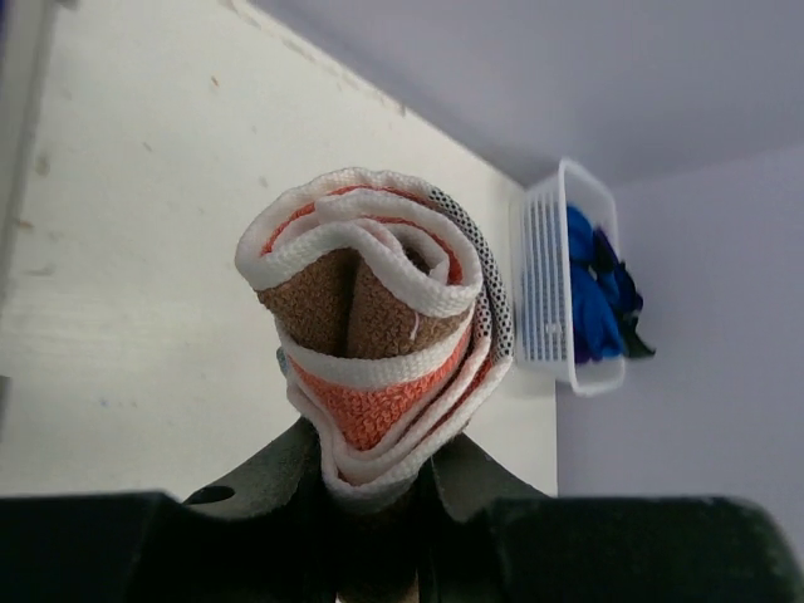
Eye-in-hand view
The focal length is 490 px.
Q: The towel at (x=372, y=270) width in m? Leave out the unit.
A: 0.047
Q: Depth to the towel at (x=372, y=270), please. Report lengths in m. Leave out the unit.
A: 0.084
